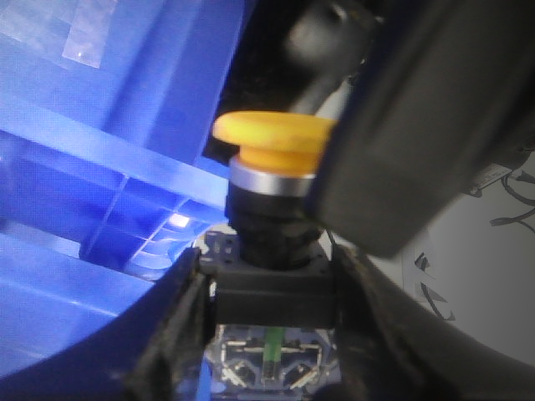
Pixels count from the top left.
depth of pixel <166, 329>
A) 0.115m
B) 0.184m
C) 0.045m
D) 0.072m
D
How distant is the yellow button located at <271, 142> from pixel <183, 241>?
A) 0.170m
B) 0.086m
A
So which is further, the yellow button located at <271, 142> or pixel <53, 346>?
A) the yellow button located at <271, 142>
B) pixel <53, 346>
B
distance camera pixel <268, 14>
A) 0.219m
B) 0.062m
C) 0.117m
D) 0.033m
C
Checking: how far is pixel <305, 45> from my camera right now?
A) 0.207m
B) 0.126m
B
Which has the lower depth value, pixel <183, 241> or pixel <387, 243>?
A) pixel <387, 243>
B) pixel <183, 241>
A
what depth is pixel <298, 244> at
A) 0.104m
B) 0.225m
A
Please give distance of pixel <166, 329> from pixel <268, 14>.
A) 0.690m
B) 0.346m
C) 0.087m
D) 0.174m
C
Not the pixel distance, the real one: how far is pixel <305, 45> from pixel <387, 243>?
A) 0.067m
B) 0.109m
A
